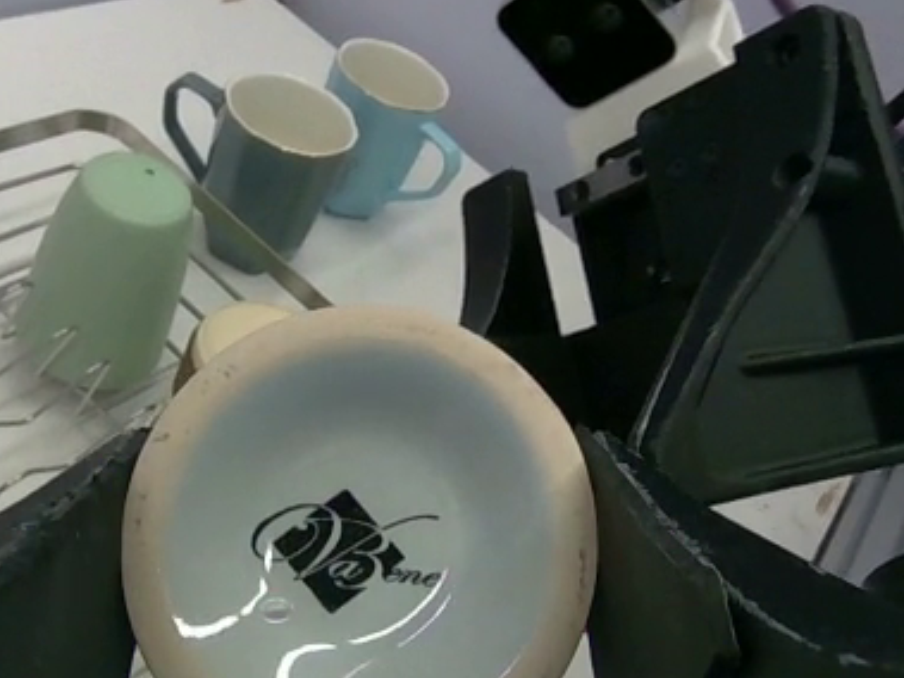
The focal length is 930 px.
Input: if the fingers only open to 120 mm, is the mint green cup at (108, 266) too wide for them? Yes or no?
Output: No.
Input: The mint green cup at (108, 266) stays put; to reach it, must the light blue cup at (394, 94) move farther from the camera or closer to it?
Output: Closer.
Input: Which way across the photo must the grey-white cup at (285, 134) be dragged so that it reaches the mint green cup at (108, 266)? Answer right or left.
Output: Left.
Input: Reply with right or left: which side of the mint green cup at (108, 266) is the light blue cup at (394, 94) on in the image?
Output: Right.
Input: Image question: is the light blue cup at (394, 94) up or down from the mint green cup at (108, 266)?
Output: Up.
